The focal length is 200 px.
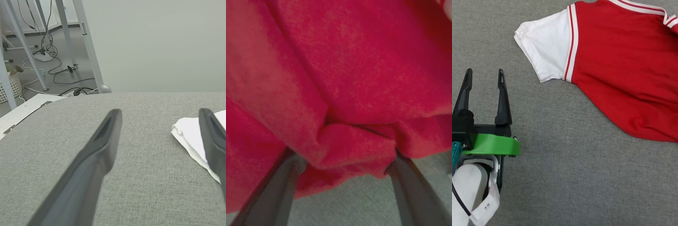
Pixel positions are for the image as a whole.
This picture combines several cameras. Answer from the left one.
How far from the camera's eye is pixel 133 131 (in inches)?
11.00

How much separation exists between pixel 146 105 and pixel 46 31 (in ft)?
7.10

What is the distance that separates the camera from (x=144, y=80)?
619 mm

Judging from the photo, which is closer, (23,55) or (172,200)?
(172,200)

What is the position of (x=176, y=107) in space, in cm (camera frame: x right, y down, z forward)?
(10.3, -0.8, 30.7)

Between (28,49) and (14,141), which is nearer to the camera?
(14,141)

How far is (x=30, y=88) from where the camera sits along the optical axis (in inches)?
54.95

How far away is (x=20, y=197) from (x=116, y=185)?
0.366ft

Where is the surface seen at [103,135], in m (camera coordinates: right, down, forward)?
(-0.004, 0.010, 0.089)

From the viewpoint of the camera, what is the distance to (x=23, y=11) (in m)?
2.41

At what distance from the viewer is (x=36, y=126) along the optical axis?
36.5cm

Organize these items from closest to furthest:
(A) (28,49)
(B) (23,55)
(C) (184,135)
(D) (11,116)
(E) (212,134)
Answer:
1. (E) (212,134)
2. (C) (184,135)
3. (D) (11,116)
4. (A) (28,49)
5. (B) (23,55)

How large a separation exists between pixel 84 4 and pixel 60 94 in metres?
0.73

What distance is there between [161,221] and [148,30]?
0.48 metres

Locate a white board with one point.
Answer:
[5,128]

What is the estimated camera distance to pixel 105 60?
632 mm

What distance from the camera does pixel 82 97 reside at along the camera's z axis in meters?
0.43

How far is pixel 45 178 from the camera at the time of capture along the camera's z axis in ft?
0.84
